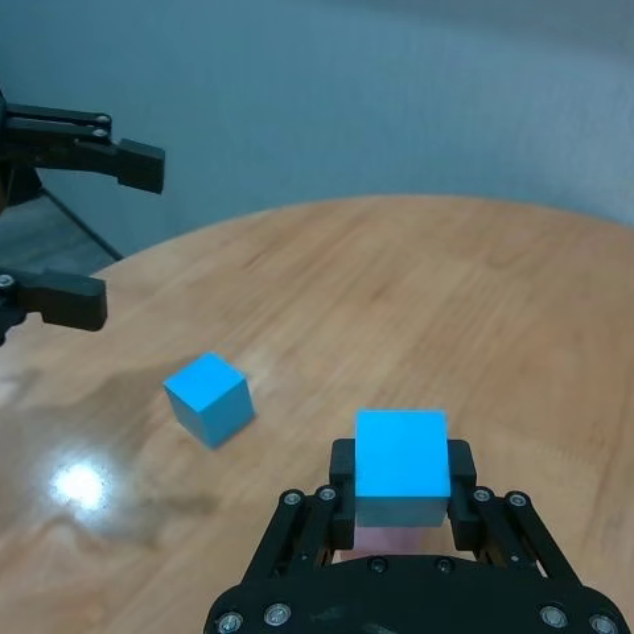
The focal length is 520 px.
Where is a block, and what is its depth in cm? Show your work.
Pixel: (209, 392)
Endpoints: (188, 365), (234, 432)
Size in pixels = sqrt((234 - 188)^2 + (432 - 365)^2) = 81 px
Real size ≈ 4.2 cm
Depth = focal length * real size / size in pixels = 520 * 4.2 / 81 = 27.0 cm
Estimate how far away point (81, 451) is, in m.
0.267
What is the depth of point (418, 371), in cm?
30.7
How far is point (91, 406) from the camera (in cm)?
29.0
